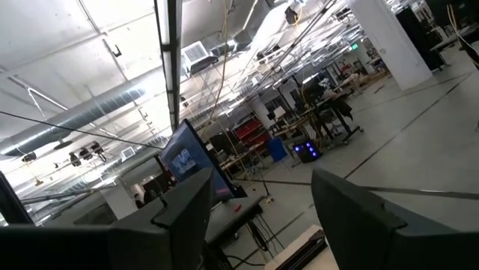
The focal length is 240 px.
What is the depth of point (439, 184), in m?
2.195
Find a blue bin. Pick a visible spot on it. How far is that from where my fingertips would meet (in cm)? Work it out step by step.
Where the fingertips would meet: pixel (263, 177), depth: about 10.9 cm
Blue bin: pixel (277, 151), depth: about 555.4 cm
Forward = object depth - fingertip depth = 555.4 - 10.9 = 544.5 cm
Right of the fingertips: about 84.9 cm
Down from the fingertips: about 32.0 cm
Total distance = sqrt(forward^2 + right^2 + down^2) = sqrt(544.5^2 + 84.9^2 + 32.0^2) = 552.0 cm
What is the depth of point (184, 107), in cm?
519.6
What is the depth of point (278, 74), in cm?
542.2
